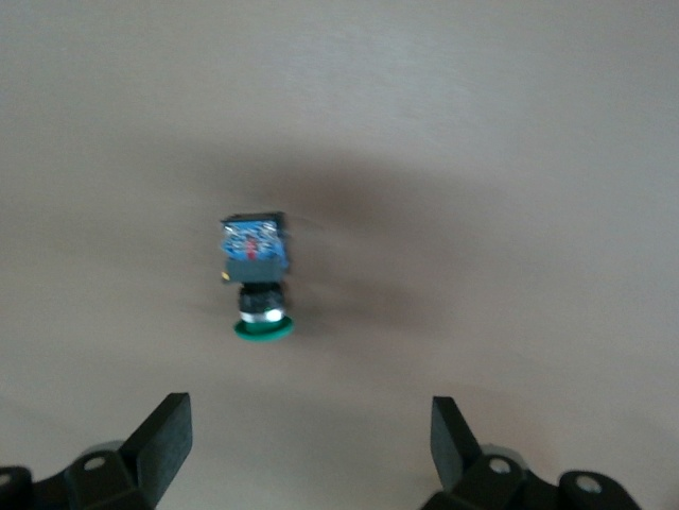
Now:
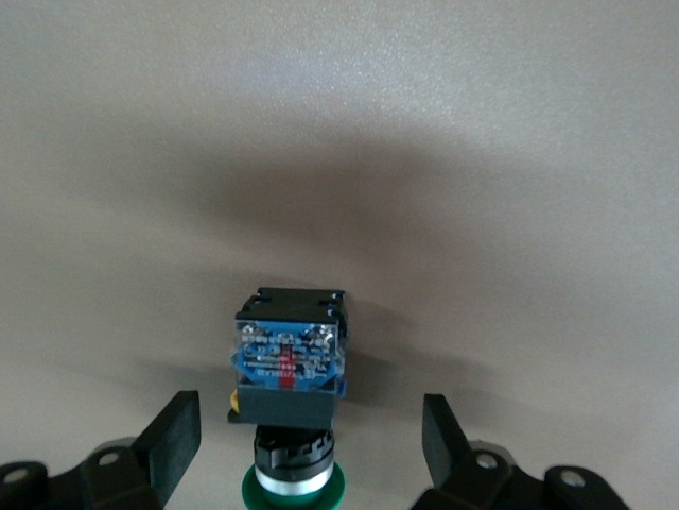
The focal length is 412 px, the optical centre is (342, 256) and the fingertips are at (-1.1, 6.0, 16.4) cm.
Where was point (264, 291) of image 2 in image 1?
[237, 214]
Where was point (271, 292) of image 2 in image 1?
[241, 214]
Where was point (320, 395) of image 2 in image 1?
[270, 261]
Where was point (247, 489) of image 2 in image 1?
[237, 328]
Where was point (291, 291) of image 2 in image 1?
[252, 213]
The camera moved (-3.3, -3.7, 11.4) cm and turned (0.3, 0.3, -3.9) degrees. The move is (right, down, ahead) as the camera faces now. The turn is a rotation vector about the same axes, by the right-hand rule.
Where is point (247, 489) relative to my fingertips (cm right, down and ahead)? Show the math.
Same point in image 1: (237, 328)
Lens distortion: small
With the camera's turn undone = (237, 328) rotated by (-0.3, -0.3, 3.9) degrees = (230, 323)
Shift in y = 323 - 489 = -166 px
Pixels from centre = 323 - 256 = 67 px
Depth = (focal length · move down - pixels from centre · move ahead) / shift = (412 · (-3.7) - 67 · 11.4) / (-166) = (-1524.4 - 763.8) / (-166) = -2288.2 / (-166) = 13.8 cm
Right of the camera = (x - centre x) · depth / focal length = (247 - 342) · 13.8 / 412 = -3.2 cm
Down from the camera = (y - centre y) · depth / focal length = (489 - 256) · 13.8 / 412 = 7.8 cm
Offset = (right, down, depth) - fingertips = (-3.2, 7.8, 13.8) - (-1.1, 6.0, 16.4) = (-2.1, 1.8, -2.6) cm
Between the fingers? maybe
